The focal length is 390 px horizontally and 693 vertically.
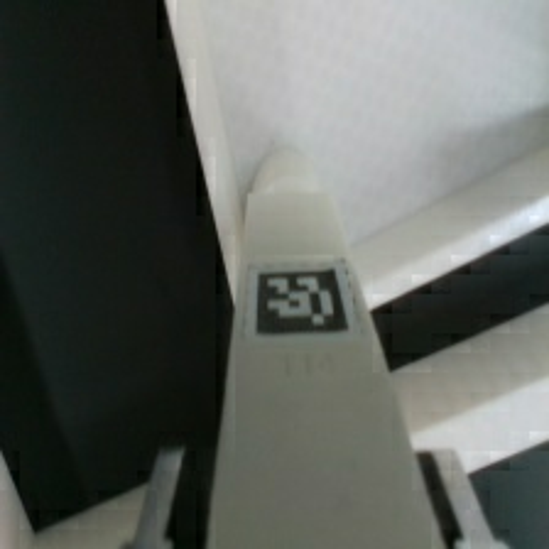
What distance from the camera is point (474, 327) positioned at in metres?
0.197

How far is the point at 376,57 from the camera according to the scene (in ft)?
0.538

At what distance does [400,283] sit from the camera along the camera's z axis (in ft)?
0.521

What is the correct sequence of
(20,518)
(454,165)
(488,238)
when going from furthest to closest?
1. (20,518)
2. (454,165)
3. (488,238)

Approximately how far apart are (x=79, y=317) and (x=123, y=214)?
0.039 meters

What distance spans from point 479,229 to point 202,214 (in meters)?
0.117

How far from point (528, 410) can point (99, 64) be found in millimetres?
205

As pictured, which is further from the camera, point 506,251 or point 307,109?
point 506,251

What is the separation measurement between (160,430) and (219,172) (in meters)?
0.097

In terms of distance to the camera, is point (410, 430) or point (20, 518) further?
point (20, 518)

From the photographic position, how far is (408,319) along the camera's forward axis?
0.195 m

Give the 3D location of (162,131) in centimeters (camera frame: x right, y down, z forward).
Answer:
(-5.0, -3.4, 16.9)

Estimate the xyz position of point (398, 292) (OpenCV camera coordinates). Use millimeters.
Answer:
(50, 5, 160)

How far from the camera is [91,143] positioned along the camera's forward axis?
169 mm

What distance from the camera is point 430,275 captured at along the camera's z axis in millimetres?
158

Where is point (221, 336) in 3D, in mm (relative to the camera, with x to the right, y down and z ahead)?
(-28, 19, 193)

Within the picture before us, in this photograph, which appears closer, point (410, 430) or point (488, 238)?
point (488, 238)

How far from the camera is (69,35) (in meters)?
0.159

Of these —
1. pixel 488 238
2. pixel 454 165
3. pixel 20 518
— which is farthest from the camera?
pixel 20 518

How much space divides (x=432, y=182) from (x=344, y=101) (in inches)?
1.84

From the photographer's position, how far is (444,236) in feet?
0.526

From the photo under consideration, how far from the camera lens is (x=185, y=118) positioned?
168 mm

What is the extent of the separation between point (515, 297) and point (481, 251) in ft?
0.181
